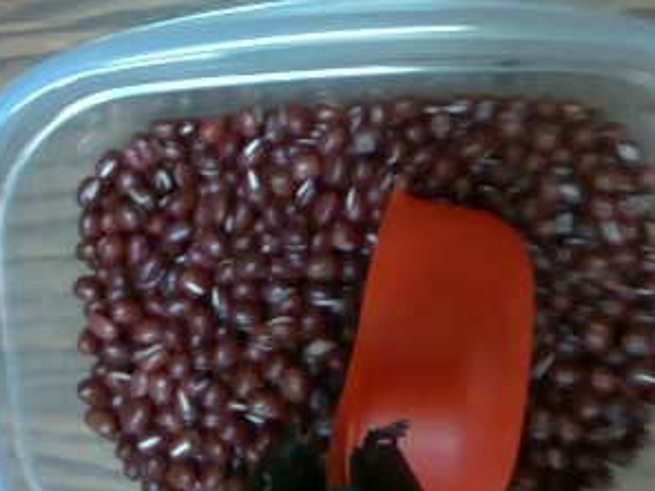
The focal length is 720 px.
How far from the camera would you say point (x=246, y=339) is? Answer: 16.1 centimetres.
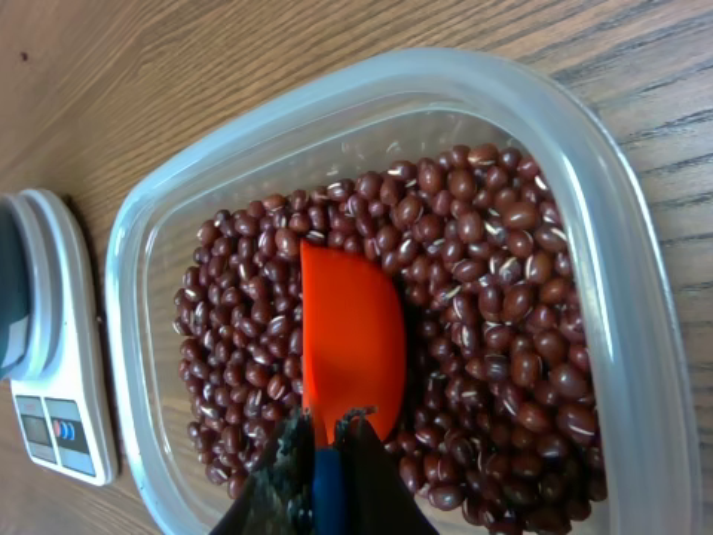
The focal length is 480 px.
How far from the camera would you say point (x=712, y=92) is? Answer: 11.7 centimetres.
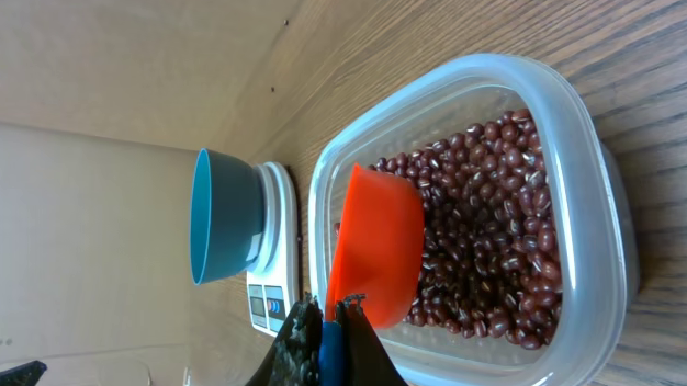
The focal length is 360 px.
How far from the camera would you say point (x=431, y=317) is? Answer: 17.4 centimetres.
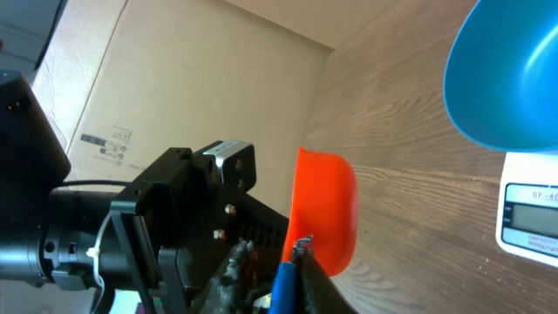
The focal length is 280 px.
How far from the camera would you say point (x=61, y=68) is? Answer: 70.2 centimetres.
